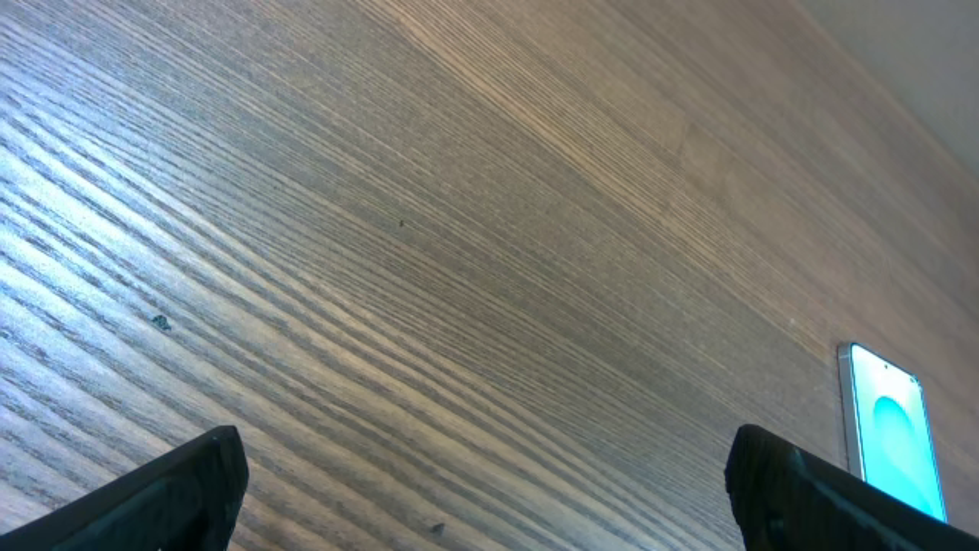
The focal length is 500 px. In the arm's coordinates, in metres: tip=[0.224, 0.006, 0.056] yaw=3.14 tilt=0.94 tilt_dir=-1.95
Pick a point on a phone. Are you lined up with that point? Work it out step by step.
Phone: at (884, 412)
Going straight down, the gripper lands at: (381, 463)
Gap right in the image ≈ 0.291 m
Gap up in the image ≈ 0.032 m
Image right, in the arm's axes = (cos(yaw), sin(yaw)) = (cos(3.14), sin(3.14)) = (-1.000, 0.002)
Image up, in the arm's axes = (-sin(yaw), cos(yaw)) = (-0.002, -1.000)
Move = gap right × image right + gap up × image up = 0.291 × (-1.000, 0.002) + 0.032 × (-0.002, -1.000) = (-0.291, -0.031) m
New position = tip + move = (0.224, 0.006) + (-0.291, -0.031) = (-0.067, -0.025) m
Length of the move = √((-0.291)² + (-0.031)²) = 0.293 m
Lined up (within 0.02 m)? 0.293 ≥ 0.02, so no
